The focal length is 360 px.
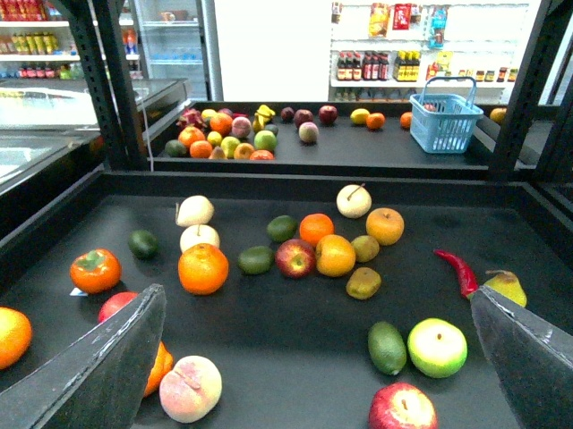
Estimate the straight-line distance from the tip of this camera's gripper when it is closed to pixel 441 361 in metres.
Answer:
0.494

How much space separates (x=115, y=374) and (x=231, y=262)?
2.357ft

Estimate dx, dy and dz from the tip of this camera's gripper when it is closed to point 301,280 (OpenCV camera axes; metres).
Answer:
(0.022, 0.103, 0.626)

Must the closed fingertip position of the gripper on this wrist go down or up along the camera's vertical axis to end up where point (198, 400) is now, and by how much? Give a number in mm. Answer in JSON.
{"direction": "down", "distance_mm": 214}

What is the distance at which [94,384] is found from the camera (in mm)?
69

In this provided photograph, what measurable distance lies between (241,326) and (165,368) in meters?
0.155

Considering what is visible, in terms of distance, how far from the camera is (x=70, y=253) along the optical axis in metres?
0.809

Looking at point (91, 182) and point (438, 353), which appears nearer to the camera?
point (438, 353)

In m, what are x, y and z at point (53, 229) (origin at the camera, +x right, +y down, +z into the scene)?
(-0.546, 0.024, 0.827)

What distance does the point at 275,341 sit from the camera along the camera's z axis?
0.600 meters

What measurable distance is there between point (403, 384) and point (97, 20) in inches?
40.14

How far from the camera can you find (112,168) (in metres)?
1.057

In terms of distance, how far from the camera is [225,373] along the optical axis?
1.801 ft

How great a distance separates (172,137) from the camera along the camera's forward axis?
1.591 metres

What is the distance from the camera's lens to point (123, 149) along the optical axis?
1042 millimetres

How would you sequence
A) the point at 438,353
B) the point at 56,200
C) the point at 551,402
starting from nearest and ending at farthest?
1. the point at 551,402
2. the point at 438,353
3. the point at 56,200

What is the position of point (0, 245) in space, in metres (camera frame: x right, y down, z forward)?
(-0.571, 0.053, 0.705)

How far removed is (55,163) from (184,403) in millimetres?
753

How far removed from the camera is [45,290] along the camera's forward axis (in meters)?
0.705

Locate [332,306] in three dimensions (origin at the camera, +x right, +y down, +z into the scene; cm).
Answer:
(8.6, 16.4, 66.8)

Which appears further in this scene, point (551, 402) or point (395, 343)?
point (395, 343)

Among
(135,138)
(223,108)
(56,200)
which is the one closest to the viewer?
(56,200)

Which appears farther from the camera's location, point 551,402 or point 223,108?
point 223,108

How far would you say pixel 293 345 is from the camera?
59.3 cm

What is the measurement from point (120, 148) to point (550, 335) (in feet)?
3.688

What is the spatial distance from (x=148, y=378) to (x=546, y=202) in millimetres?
1089

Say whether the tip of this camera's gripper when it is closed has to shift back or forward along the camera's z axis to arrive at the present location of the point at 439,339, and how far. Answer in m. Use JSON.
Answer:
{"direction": "forward", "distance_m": 0.421}
